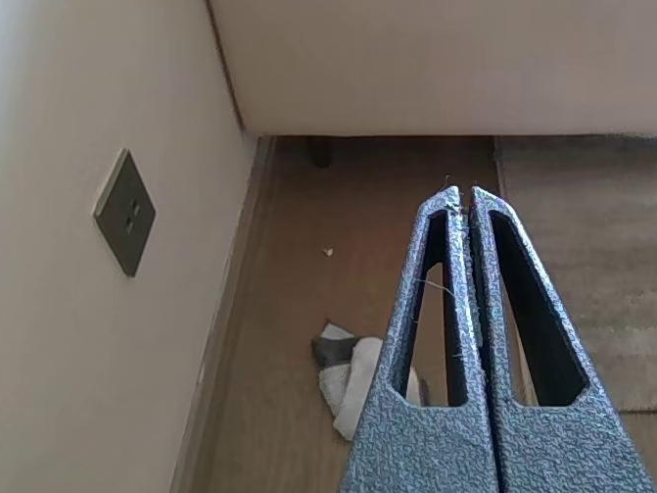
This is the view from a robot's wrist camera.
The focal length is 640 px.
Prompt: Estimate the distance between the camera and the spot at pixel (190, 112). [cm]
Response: 77.0

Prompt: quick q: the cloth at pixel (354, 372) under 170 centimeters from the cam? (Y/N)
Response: Y.

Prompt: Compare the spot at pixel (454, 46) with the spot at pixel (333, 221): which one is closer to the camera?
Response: spot at pixel (454, 46)

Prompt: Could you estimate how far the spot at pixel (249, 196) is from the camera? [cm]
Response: 102.2

